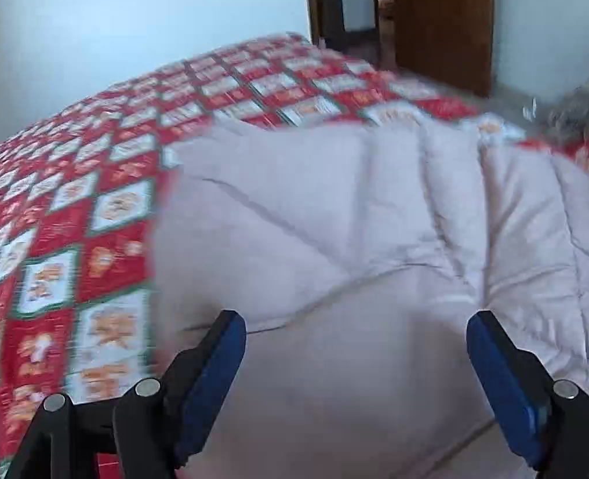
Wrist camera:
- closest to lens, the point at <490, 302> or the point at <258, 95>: the point at <490, 302>
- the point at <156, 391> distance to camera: 74 mm
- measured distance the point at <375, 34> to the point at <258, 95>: 3832 mm
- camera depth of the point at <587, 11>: 965 mm
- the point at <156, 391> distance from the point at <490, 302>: 185 mm
